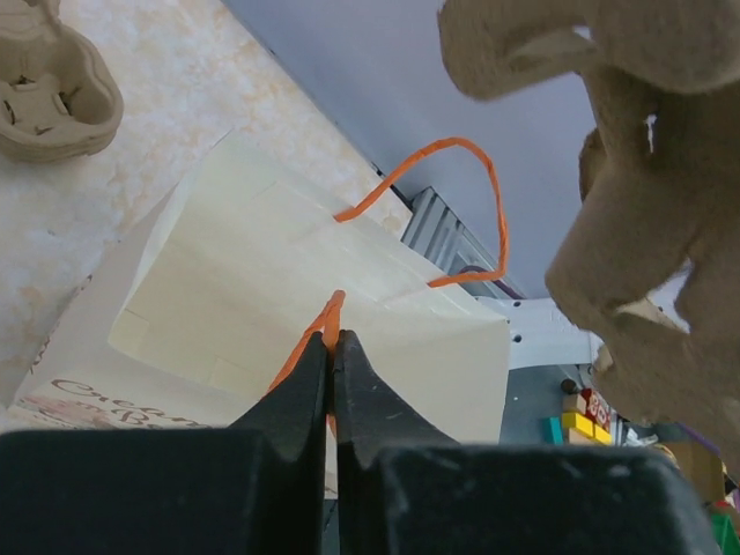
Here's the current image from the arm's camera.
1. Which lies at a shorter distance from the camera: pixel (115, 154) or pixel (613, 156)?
Pixel (613, 156) is nearer the lens.
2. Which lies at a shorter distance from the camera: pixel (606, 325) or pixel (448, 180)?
Pixel (606, 325) is nearer the lens.
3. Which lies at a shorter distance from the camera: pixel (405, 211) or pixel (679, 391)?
Pixel (679, 391) is nearer the lens.
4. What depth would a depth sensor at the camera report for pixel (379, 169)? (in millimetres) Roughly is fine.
789 mm.
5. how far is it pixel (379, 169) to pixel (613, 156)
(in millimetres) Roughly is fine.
~679 mm
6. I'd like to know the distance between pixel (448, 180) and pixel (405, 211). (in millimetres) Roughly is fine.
Straight line: 93 mm.
